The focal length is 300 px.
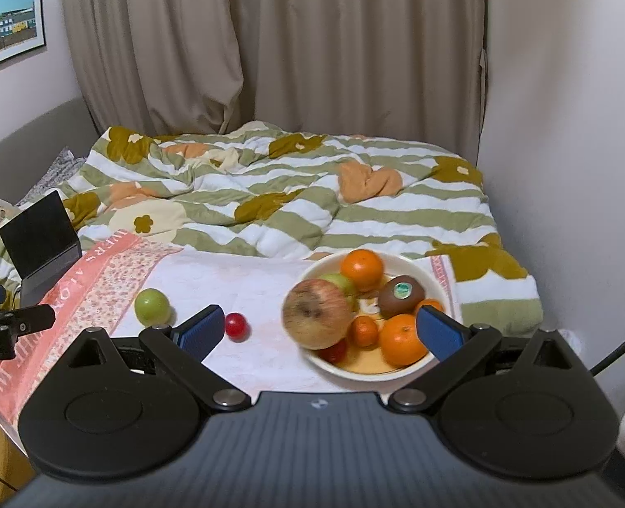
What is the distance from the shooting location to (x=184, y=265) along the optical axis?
0.48 m

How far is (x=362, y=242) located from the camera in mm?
777

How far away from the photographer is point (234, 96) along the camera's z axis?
1228 mm

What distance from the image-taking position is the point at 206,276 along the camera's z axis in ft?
1.51

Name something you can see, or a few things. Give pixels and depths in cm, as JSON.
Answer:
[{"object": "cream bowl", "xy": [401, 371], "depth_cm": 29.5}]

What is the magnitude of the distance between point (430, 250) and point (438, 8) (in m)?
1.11

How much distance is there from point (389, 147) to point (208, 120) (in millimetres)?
904

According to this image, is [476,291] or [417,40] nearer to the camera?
[476,291]

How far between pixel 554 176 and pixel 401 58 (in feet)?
2.81

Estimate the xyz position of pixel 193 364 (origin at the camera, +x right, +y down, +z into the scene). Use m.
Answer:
(-0.031, 0.029, 0.072)

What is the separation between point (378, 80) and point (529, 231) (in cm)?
92.5

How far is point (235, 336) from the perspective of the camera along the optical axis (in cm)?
36.6

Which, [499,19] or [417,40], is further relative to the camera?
[417,40]

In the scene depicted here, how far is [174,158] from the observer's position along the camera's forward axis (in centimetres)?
110.1

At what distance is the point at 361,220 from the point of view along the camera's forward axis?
34.19 inches

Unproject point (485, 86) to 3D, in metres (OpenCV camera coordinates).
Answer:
(0.741, -0.708, 1.021)

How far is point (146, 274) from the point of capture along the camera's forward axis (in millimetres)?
466
